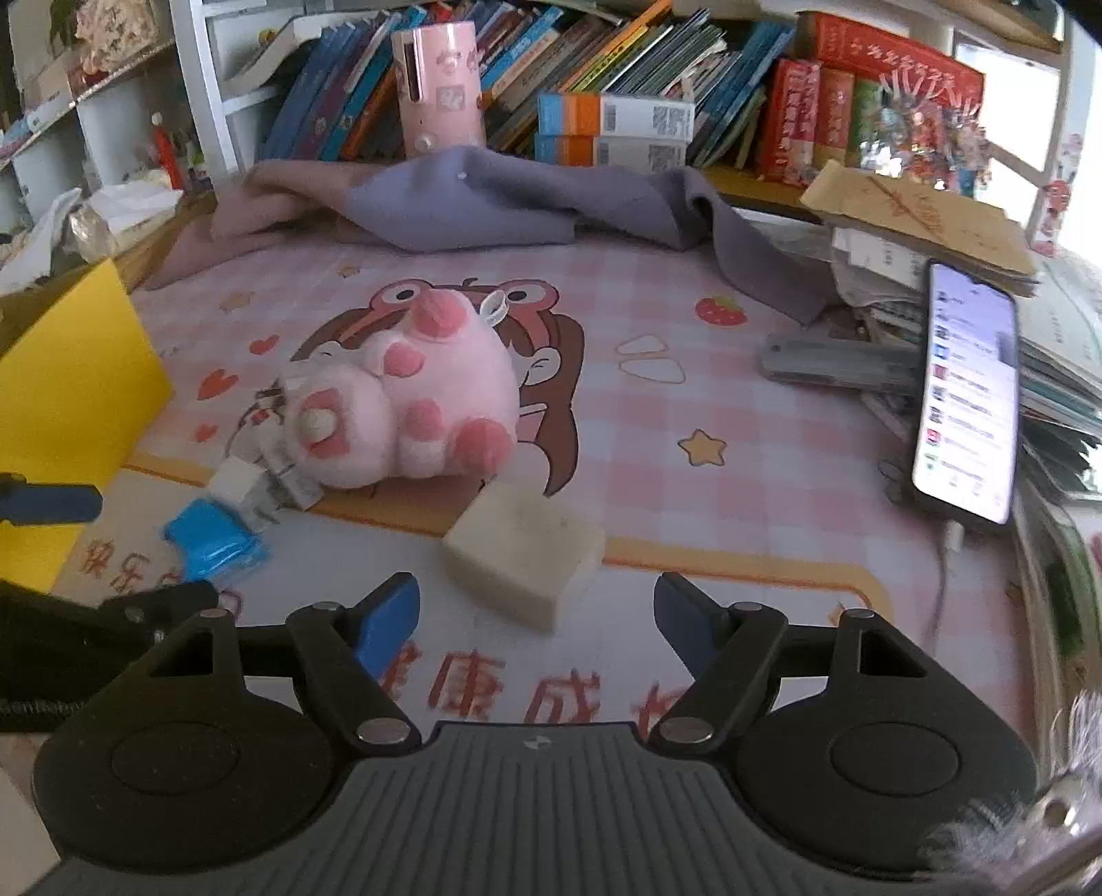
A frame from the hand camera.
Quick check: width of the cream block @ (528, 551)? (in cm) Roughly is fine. Approx. 5 centimeters
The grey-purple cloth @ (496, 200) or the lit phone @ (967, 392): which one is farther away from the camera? The grey-purple cloth
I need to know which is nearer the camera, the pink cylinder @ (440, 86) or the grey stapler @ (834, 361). The grey stapler
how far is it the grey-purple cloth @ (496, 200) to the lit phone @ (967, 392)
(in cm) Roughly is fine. Approx. 37 centimeters
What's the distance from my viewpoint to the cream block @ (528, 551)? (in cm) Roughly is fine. Approx. 19 centimeters
